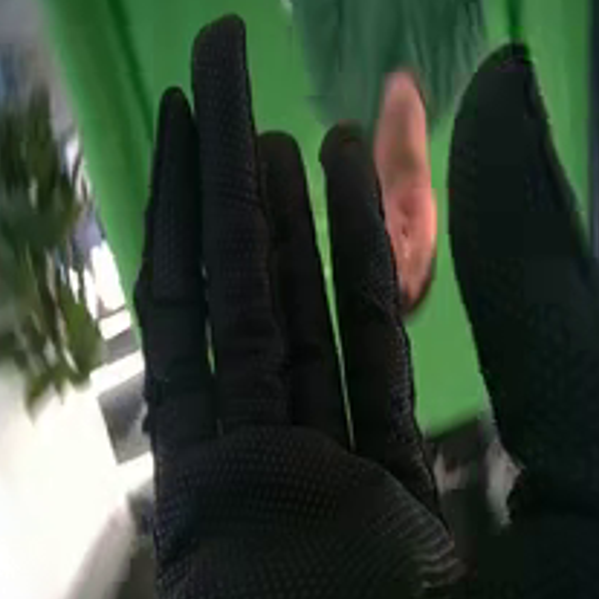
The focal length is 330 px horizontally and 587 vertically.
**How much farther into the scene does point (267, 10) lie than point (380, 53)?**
0.6 feet

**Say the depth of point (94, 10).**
2.7 feet

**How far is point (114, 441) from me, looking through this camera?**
9.1 feet

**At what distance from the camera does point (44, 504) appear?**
6.8 feet

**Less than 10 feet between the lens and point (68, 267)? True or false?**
true

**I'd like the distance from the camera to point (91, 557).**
7.8 feet

